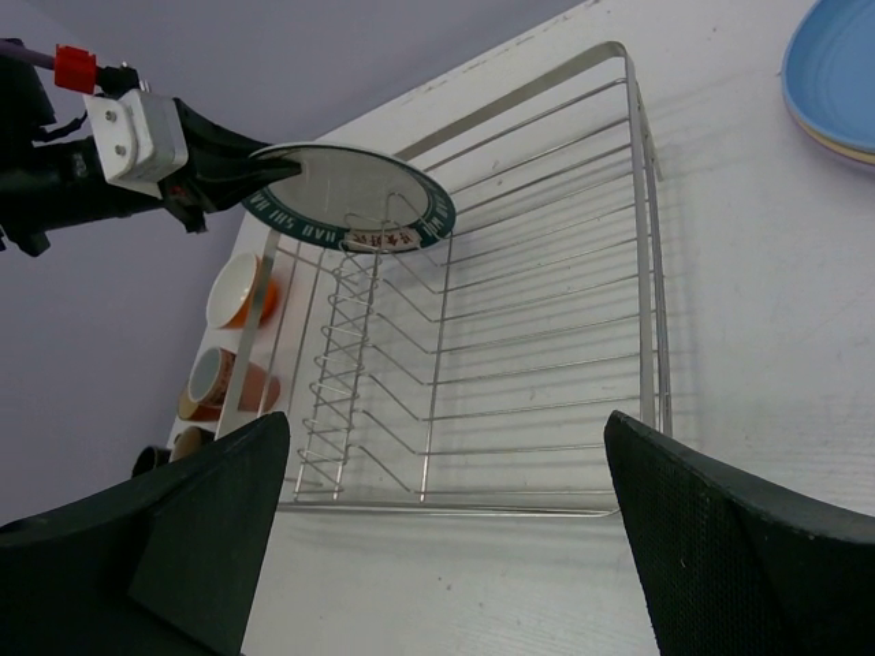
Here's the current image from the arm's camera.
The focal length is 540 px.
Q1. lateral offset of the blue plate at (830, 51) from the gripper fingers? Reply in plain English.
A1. Best guess: 249 millimetres right.

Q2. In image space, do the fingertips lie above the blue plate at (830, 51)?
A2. No.

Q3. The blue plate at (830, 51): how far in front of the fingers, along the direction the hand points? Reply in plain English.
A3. 281 millimetres ahead.

